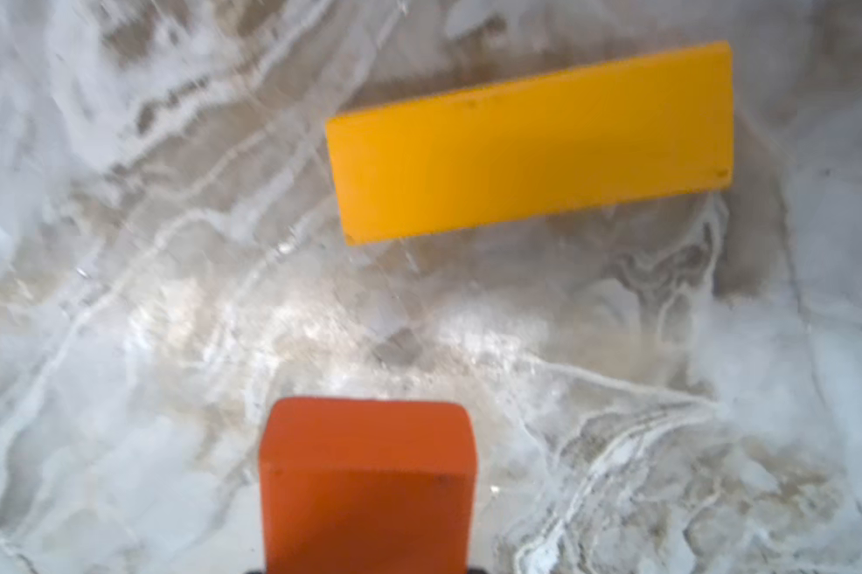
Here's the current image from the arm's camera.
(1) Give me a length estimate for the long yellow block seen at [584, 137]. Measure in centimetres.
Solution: 8.9
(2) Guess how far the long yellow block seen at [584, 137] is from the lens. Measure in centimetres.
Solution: 13.3
